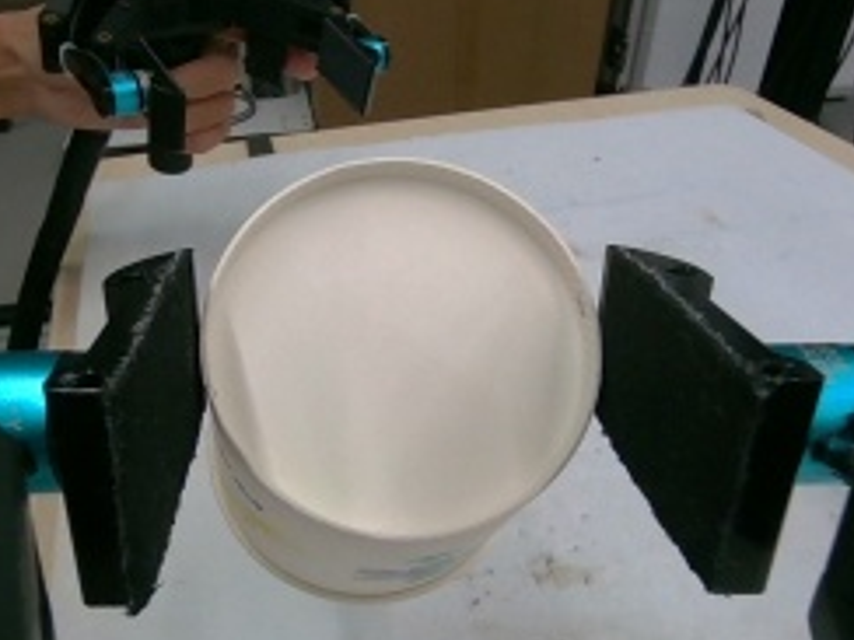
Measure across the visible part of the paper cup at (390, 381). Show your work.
Actual size ≈ 5.2 cm
Edges: (208, 381), (596, 381)
Apparent size = 596 − 208 = 388 px
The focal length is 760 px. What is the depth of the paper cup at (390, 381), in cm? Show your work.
Distance = focal length × actual size / apparent size = 760 × 5.2 / 388 = 10.2 cm
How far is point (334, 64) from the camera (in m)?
0.322
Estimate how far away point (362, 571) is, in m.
0.116
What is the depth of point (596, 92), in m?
2.060
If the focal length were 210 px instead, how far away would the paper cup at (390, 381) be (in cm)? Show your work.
Distance = focal length × actual size / apparent size = 210 × 5.2 / 388 = 2.8 cm
